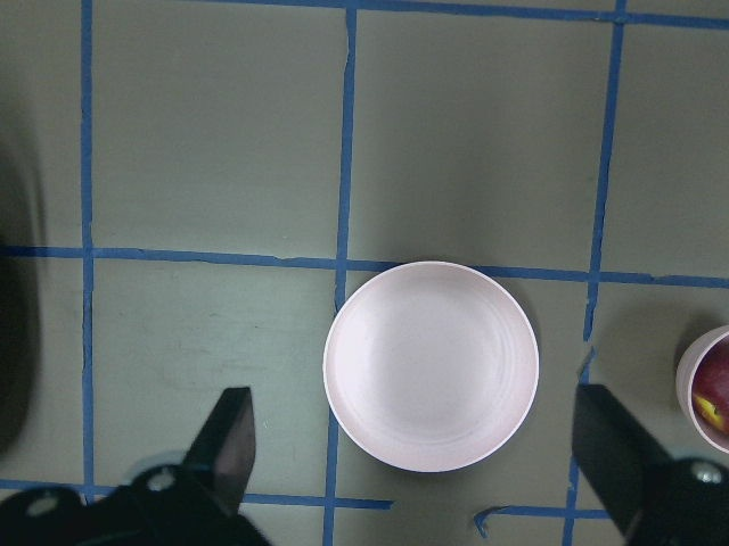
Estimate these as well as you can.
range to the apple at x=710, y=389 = 47 cm.
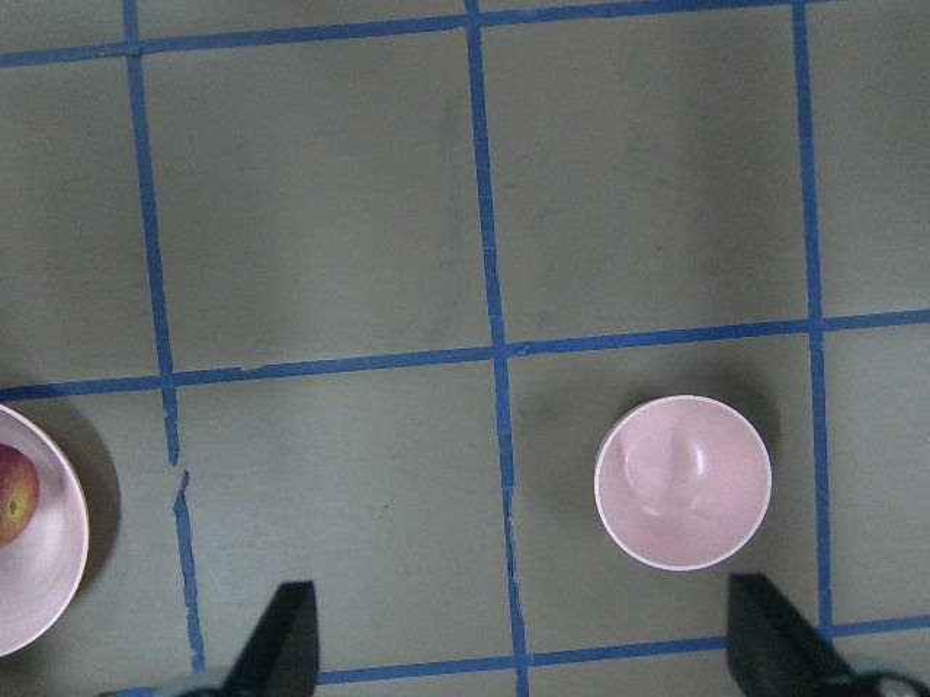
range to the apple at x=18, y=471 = 45 cm.
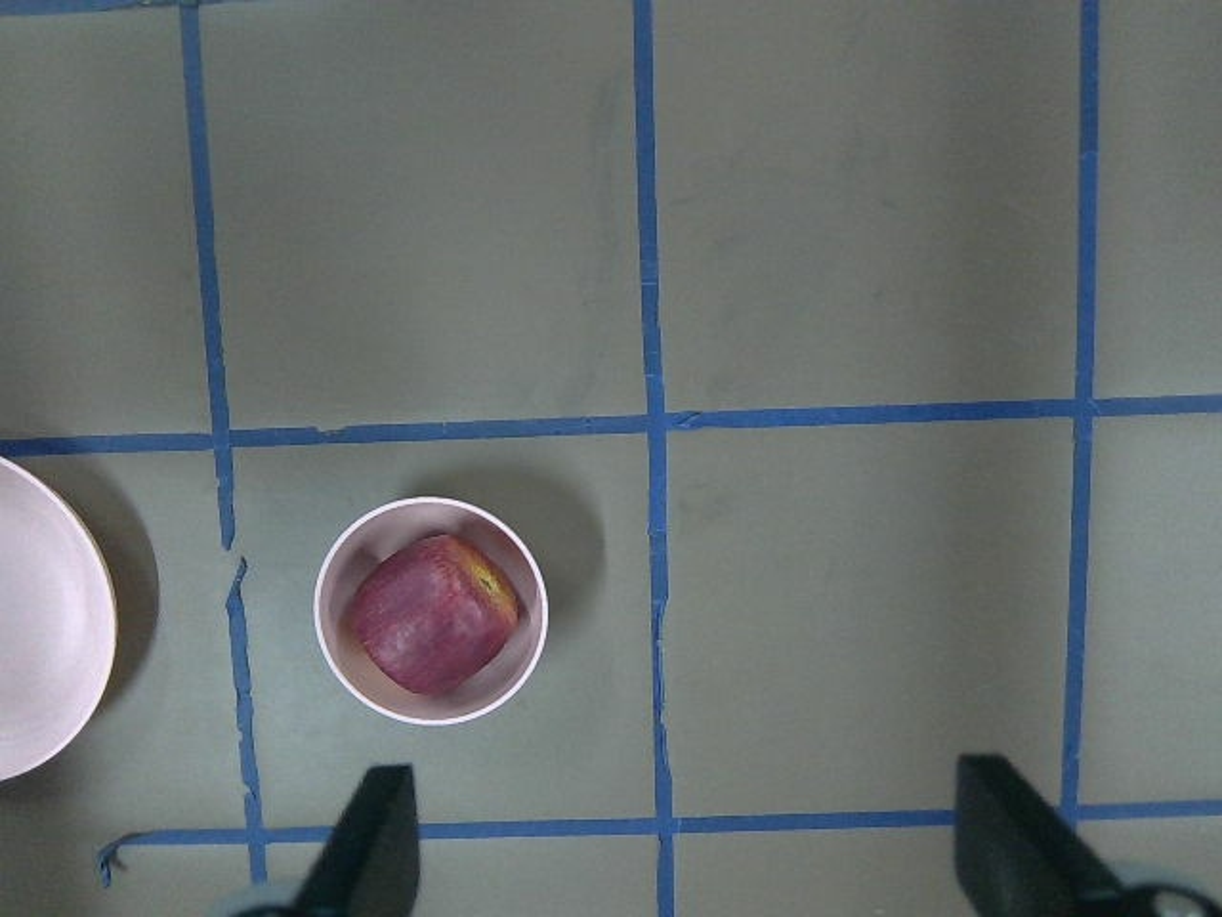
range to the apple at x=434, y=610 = 46 cm.
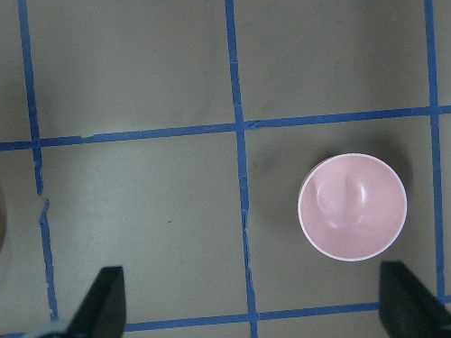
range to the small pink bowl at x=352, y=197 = 51 cm.
